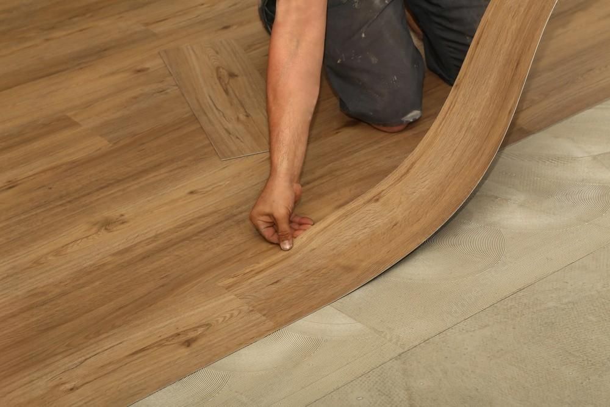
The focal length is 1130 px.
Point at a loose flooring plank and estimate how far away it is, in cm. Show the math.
Position in the image: (223, 94)
Edge pixels: (193, 44), (257, 152)
Size in pixels = sqrt((257 - 193)^2 + (152 - 44)^2) = 126 px
Physical size: about 25.0 cm
Distance from the camera = focal length * physical size / size in pixels = 1130 * 25.0 / 126 = 224.2 cm
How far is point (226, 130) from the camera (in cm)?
212.0
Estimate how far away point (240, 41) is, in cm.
244.1
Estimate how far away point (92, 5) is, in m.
2.735
